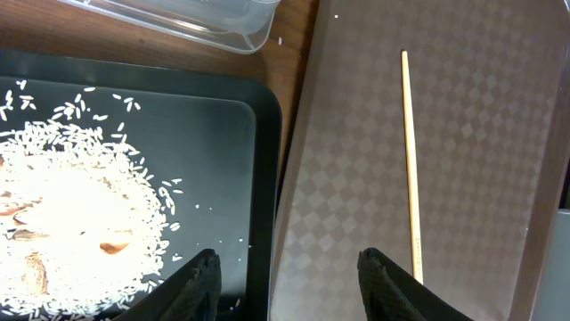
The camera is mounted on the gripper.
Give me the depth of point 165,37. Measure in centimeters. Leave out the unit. 20
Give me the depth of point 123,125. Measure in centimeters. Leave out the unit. 20
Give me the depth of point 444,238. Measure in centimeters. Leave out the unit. 28
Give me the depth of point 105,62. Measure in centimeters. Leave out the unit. 16
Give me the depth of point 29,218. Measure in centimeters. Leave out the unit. 18
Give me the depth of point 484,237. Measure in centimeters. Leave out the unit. 30
